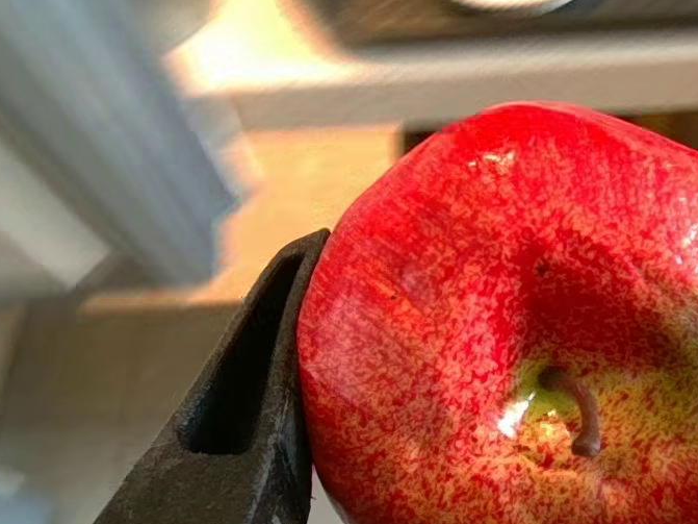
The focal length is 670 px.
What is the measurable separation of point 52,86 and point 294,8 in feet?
0.637

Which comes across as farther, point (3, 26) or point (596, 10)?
point (596, 10)

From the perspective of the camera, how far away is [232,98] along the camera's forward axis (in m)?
0.389

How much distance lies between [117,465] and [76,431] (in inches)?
3.83

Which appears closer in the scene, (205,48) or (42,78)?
(42,78)

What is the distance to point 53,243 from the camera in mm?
302

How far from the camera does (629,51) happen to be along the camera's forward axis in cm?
34.0

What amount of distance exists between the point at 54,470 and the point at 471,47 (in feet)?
3.476

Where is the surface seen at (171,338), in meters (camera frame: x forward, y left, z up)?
(1.242, 0.301, -0.133)

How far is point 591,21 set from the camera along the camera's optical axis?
34.1cm

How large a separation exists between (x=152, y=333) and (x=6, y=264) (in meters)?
0.970

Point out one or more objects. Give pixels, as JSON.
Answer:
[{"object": "glossy red apple", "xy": [546, 355]}]

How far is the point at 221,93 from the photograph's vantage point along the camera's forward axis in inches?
15.22

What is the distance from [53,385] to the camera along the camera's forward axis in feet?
4.059

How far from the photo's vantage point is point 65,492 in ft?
3.753

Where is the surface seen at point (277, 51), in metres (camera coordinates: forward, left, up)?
(0.389, 0.038, 0.117)

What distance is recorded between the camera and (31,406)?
1.225 metres

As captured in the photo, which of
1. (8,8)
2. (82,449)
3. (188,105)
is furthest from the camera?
(82,449)
